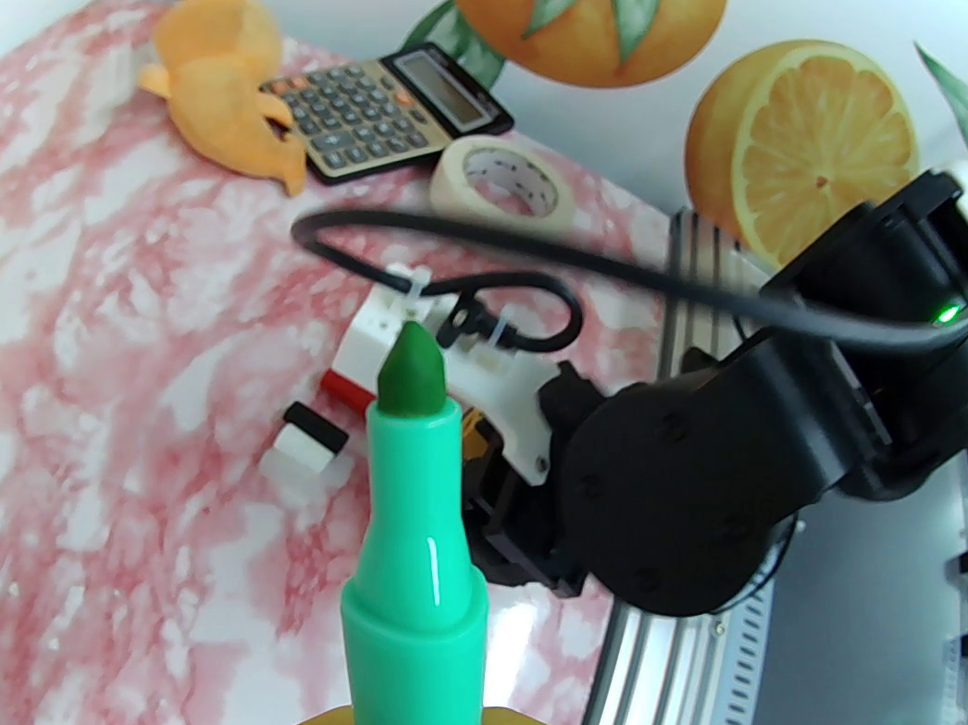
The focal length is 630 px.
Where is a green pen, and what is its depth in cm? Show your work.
Pixel: (414, 505)
Edges: (341, 608), (489, 608)
Size in the image = 489 − 341 = 148 px
Real size ≈ 1.4 cm
Distance = focal length × real size ÷ size in the image = 630 × 1.4 ÷ 148 = 6.0 cm
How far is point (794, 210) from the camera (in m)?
0.55
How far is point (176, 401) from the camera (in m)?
0.34
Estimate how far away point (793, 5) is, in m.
0.38
